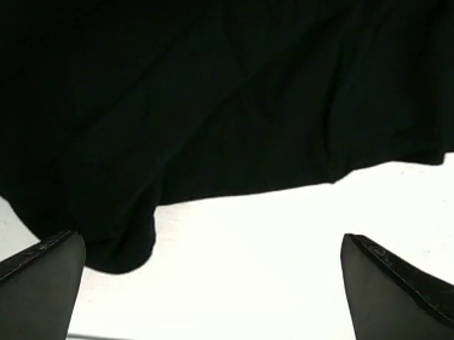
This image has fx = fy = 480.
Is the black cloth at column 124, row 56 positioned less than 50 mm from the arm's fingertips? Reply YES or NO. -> NO
